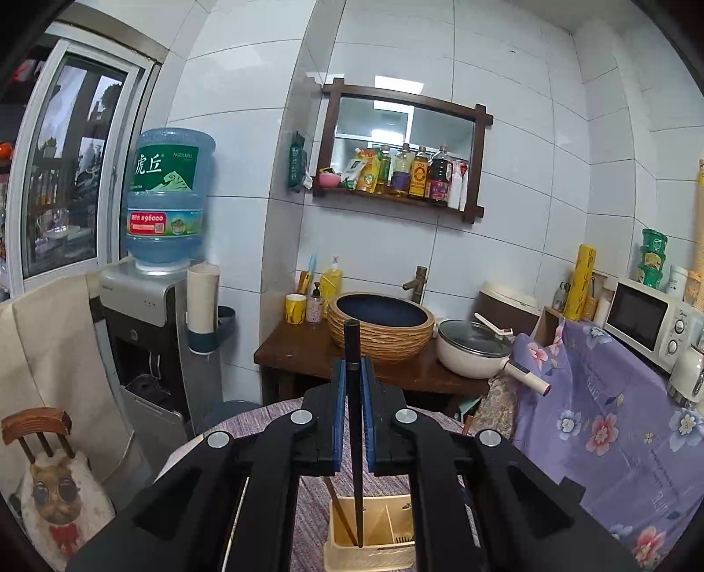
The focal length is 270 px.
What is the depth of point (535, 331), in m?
1.192
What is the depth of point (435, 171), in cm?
95.0
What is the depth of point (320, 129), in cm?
101.1
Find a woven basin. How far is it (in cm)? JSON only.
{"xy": [390, 340], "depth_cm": 79.7}
